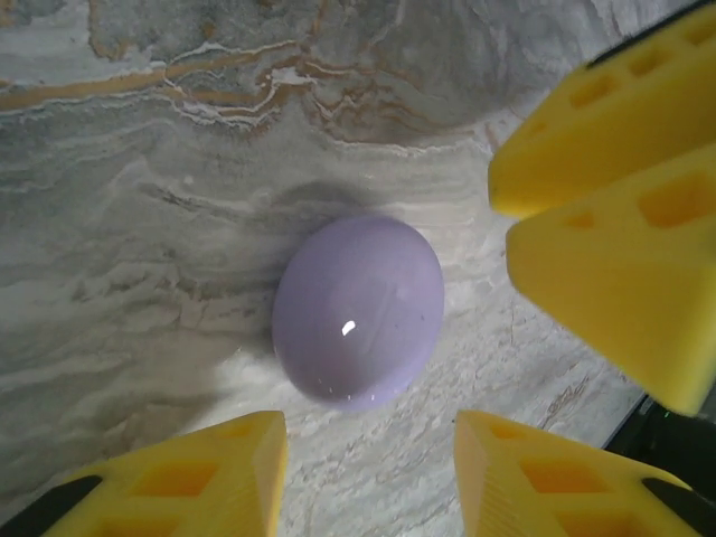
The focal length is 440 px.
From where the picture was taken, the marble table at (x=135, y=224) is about 82mm away.
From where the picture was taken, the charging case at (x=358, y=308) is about 98mm away.
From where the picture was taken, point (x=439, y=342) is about 155mm away.
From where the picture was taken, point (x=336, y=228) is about 102mm away.
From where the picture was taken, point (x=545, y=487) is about 69mm away.
